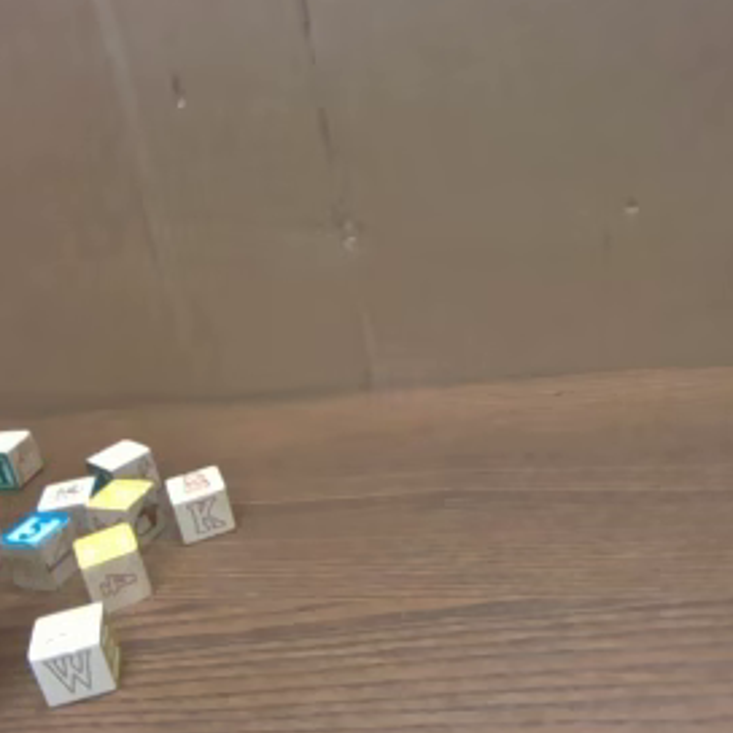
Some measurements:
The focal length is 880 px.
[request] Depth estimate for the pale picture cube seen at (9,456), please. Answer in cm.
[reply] 58.6 cm
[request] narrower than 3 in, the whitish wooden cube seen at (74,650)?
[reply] Yes
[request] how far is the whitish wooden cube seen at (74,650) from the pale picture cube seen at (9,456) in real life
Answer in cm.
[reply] 25.0 cm
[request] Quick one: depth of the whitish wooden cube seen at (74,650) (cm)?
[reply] 37.9 cm
